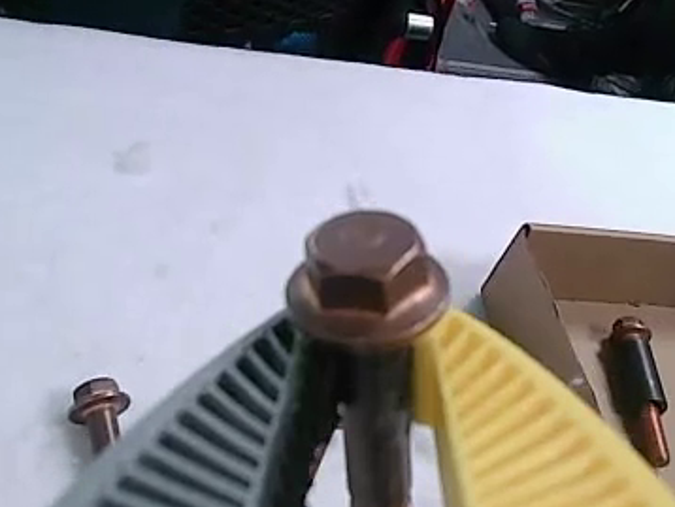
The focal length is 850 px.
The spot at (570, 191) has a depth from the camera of 19.5 inches.
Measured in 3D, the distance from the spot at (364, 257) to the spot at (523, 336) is 11.1 inches.
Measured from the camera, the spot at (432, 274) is 4.3 inches away.
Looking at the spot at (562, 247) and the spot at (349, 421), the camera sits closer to the spot at (349, 421).
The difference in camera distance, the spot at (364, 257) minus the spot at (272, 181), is -12.5 inches.
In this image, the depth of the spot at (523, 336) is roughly 14.7 inches.
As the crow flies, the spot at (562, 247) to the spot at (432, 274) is 11.7 inches.
